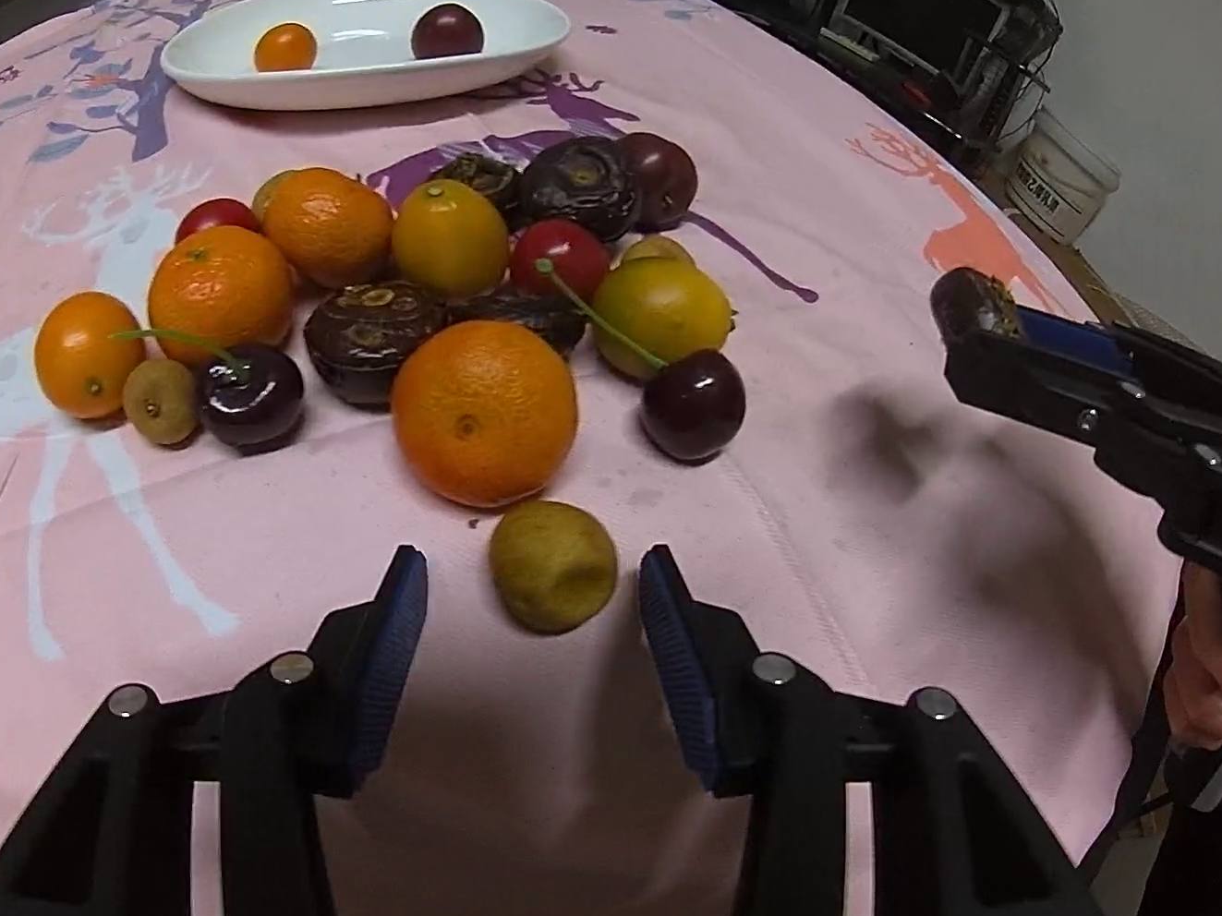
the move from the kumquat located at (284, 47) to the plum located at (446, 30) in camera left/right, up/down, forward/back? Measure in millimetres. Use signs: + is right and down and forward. (84, -16, 23)
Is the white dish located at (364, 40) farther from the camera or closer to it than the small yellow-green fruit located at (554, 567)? farther
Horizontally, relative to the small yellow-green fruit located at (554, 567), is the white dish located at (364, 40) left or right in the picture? left
